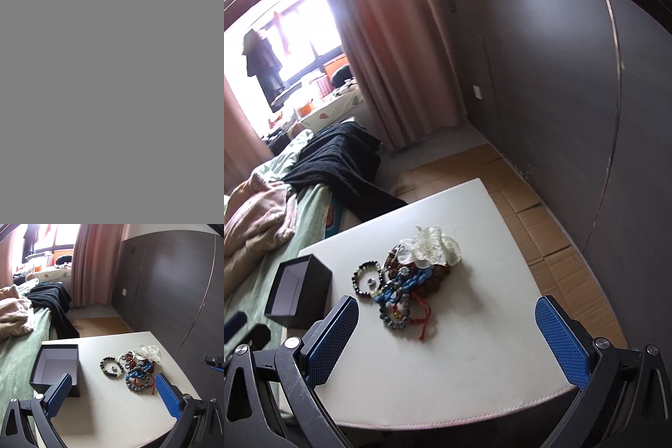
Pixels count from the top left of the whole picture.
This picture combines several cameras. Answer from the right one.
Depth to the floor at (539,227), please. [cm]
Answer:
The floor at (539,227) sits about 79.9cm away.
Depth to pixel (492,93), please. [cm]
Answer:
Pixel (492,93) sits about 92.3cm away.
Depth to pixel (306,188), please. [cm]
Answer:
Pixel (306,188) sits about 64.5cm away.
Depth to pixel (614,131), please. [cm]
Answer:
Pixel (614,131) sits about 33.5cm away.
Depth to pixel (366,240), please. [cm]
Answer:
Pixel (366,240) sits about 36.5cm away.
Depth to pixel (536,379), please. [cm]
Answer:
Pixel (536,379) sits about 15.5cm away.
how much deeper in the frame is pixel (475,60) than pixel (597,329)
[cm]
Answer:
The gap is 41.8cm.
